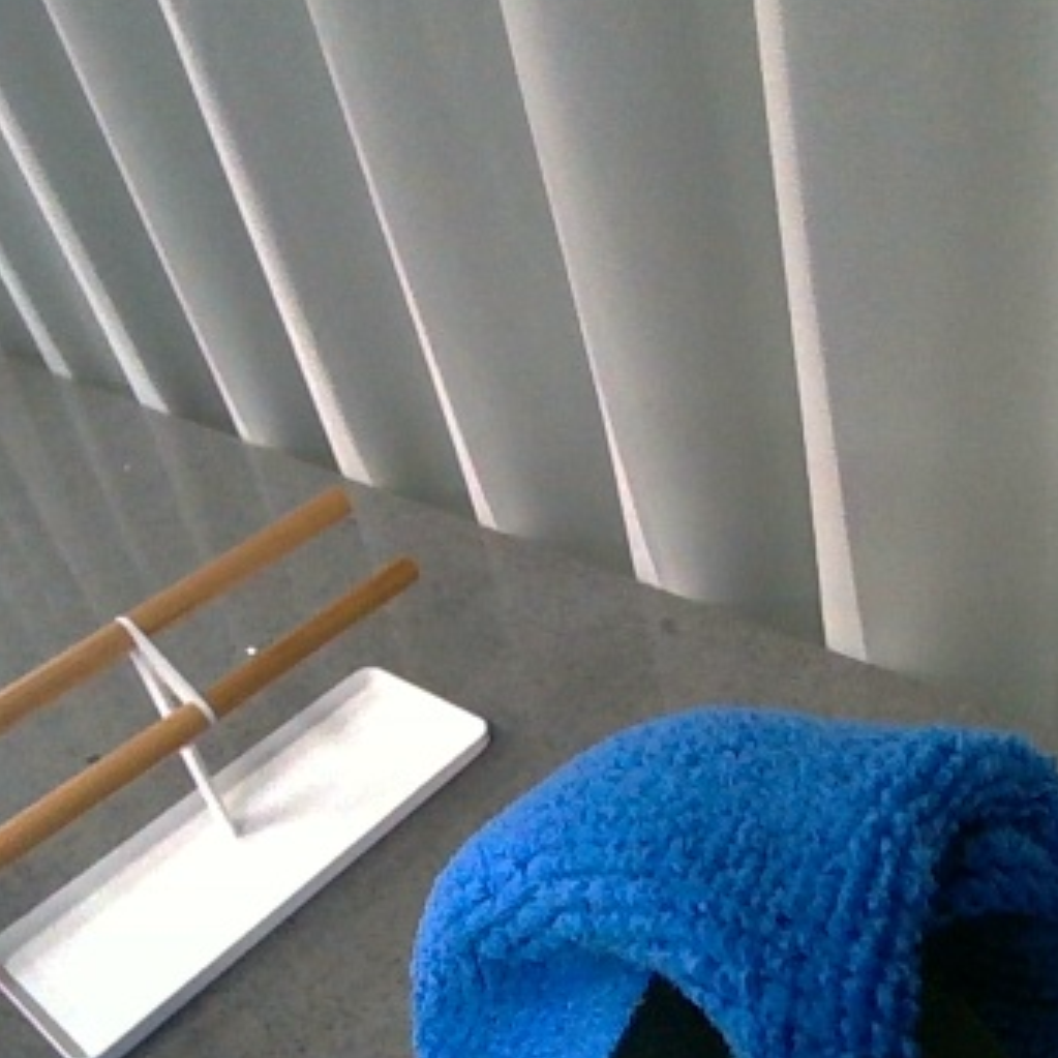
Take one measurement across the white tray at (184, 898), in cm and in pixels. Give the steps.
Real size ≈ 25.3 cm
Edges: (33, 1019), (421, 690)
Apparent size = sqrt((421 - 33)^2 + (1019 - 690)^2) = 509 px
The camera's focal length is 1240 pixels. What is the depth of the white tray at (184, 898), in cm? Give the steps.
Depth = focal length * real size / apparent size = 1240 * 25.3 / 509 = 61.6 cm
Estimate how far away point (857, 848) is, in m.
0.084
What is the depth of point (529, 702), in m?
0.695
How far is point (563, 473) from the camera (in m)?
0.801
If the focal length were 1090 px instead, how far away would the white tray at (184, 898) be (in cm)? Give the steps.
Depth = focal length * real size / apparent size = 1090 * 25.3 / 509 = 54.2 cm
